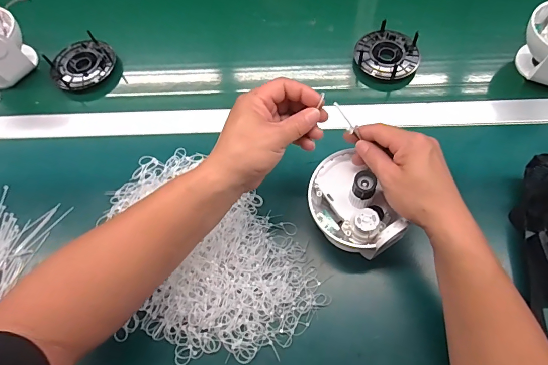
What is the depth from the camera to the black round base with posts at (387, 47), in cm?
59.3
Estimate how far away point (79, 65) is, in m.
0.59
